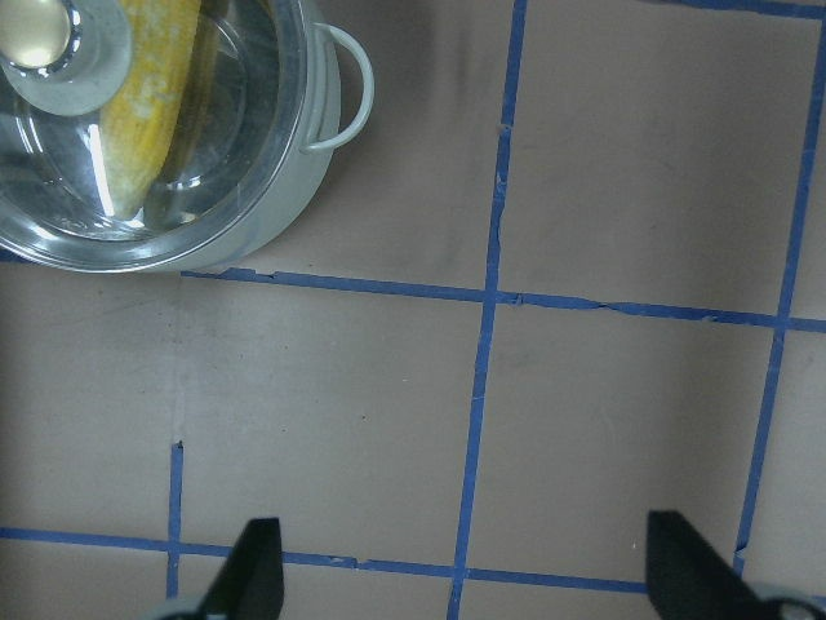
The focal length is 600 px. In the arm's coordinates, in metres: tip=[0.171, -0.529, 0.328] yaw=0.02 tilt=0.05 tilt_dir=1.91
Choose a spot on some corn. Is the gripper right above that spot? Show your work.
Corn: pixel (138, 119)
Going straight down, the gripper lands at: (438, 356)
Error right in the image ≈ -0.188 m
Error up in the image ≈ 0.169 m
Image right, in the arm's axes = (cos(yaw), sin(yaw)) = (cos(0.02), sin(0.02)) = (1.000, 0.020)
Image up, in the arm's axes = (-sin(yaw), cos(yaw)) = (-0.020, 1.000)
Move = error right · image right + error up · image up = -0.188 · (1.000, 0.020) + 0.169 · (-0.020, 1.000) = (-0.191, 0.165) m
Target = tip + move = (0.171, -0.529) + (-0.191, 0.165) = (-0.020, -0.364) m
Length of the move = √((-0.191)² + 0.165²) = 0.252 m
Lined up (within 0.02 m)? 0.252 ≥ 0.02, so no
